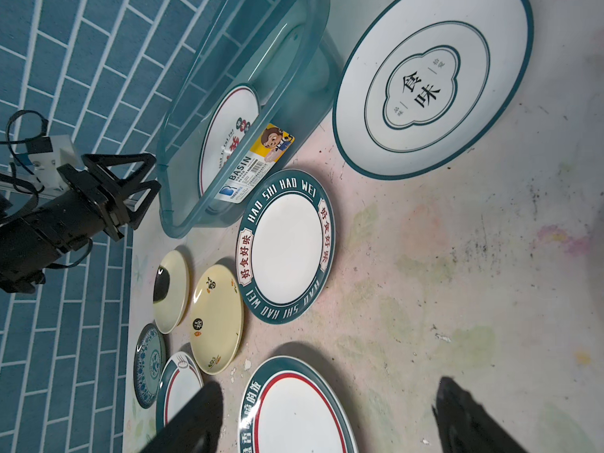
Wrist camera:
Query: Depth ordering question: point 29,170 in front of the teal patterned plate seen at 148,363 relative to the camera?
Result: yes
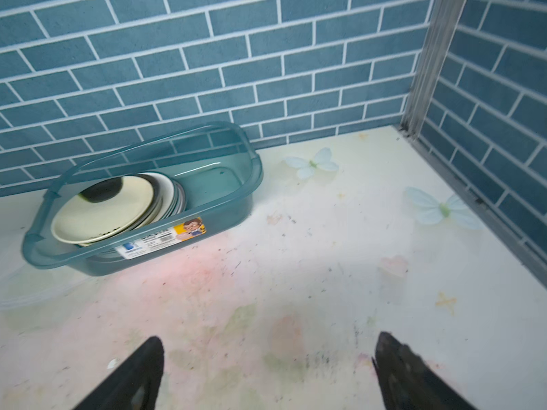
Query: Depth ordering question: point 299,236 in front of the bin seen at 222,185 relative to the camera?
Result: yes
